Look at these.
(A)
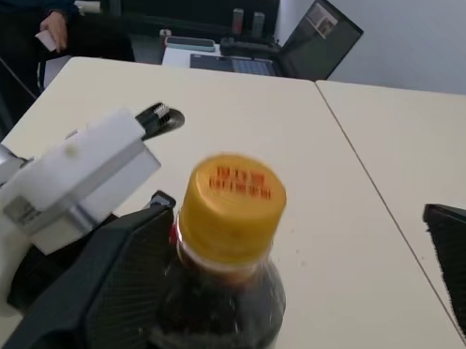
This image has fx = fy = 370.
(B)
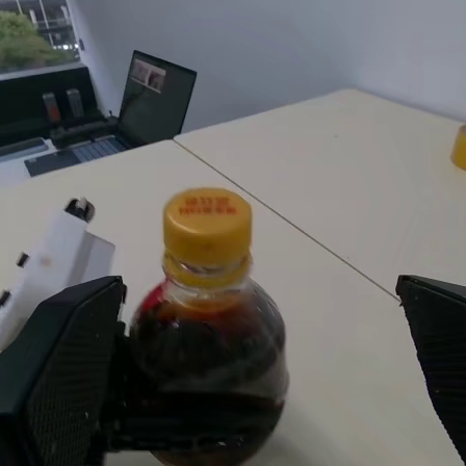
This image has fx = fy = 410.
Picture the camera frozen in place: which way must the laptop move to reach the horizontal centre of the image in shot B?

right

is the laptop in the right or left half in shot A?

right

